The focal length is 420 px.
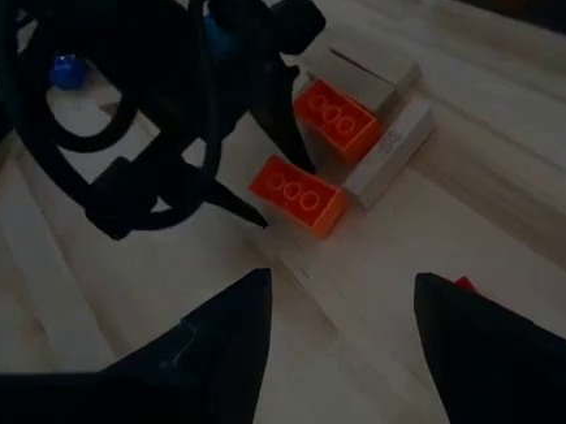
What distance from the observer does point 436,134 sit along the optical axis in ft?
0.927

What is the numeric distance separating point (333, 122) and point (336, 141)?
13 mm

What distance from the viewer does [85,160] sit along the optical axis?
0.441 meters

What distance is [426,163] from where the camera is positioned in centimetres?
27.8

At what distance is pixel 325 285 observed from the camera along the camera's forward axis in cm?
27.6

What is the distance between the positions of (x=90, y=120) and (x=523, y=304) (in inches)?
17.45

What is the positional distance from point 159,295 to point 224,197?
4.28 inches

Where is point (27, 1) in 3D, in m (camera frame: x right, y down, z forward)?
(-0.090, -0.074, 0.154)

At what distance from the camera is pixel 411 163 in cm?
28.3

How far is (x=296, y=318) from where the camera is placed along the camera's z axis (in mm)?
277

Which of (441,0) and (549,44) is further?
(441,0)

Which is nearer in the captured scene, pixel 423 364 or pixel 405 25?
pixel 423 364

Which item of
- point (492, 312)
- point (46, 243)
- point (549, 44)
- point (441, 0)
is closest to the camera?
point (492, 312)

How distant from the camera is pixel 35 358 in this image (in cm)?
36.6

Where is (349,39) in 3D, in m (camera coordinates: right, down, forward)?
(0.056, -0.143, 0.347)

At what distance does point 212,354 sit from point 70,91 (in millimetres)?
528

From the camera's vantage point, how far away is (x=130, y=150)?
0.415 meters

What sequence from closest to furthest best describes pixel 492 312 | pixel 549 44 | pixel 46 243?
pixel 492 312 < pixel 549 44 < pixel 46 243

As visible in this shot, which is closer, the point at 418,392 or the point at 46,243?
the point at 418,392

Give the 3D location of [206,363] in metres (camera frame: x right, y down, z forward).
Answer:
(-0.011, 0.022, 0.061)

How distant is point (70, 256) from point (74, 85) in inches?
8.50

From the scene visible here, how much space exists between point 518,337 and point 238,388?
0.048m

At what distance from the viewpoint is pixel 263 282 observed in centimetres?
9.7
